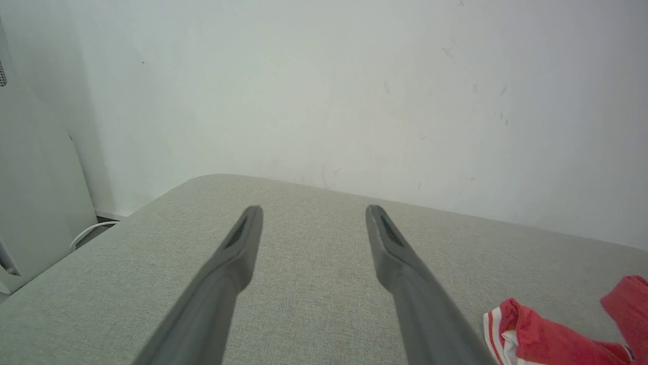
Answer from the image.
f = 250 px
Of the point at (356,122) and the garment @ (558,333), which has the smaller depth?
The nearer one is the garment @ (558,333).

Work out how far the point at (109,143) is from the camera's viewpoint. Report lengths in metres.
I'd say 0.813 m.

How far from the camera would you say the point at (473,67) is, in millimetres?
Maybe 569 mm.

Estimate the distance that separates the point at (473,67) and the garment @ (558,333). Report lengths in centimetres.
They're about 54.2 cm apart.

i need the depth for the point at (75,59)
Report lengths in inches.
About 28.2 in.

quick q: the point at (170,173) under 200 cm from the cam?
Yes

